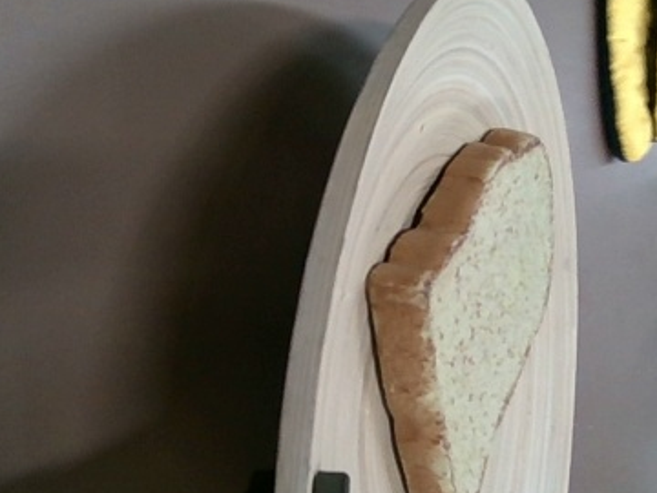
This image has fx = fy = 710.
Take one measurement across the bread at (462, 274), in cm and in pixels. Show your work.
True size ≈ 12.2 cm
Endpoints: (398, 456), (513, 133)
Size in pixels = √((513 - 398)² + (456 - 133)²) = 343 px
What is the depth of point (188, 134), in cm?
20.4
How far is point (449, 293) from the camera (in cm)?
21.3
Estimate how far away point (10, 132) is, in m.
0.160
